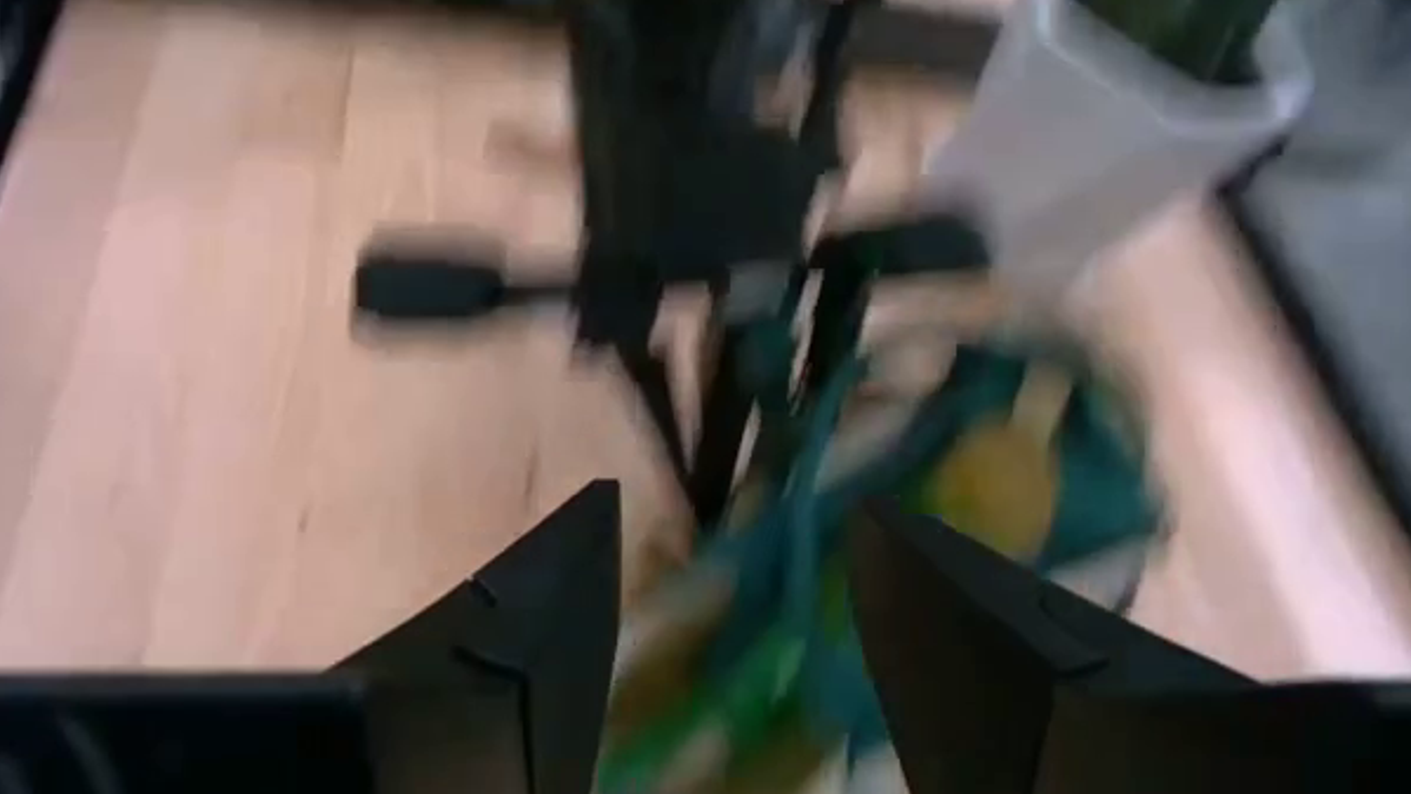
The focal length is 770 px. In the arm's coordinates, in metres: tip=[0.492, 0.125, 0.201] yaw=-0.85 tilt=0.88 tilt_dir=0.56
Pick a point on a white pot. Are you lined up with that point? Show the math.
White pot: at (1094, 133)
Spot straight below the gripper: (590, 699)
Error right in the image ≈ 0.211 m
Error up in the image ≈ 0.238 m
Image right, in the arm's axes = (cos(yaw), sin(yaw)) = (cos(-0.85), sin(-0.85)) = (0.660, -0.751)
Image up, in the arm's axes = (-sin(yaw), cos(yaw)) = (0.751, 0.660)
Move = error right × image right + error up × image up = 0.211 × (0.660, -0.751) + 0.238 × (0.751, 0.660) = (0.318, -0.001) m
New position = tip + move = (0.492, 0.125) + (0.318, -0.001) = (0.810, 0.124) m
Distance to move = √(0.318² + (-0.001)²) = 0.318 m
Lined up (within 0.02 m)? 0.318 ≥ 0.02, so no
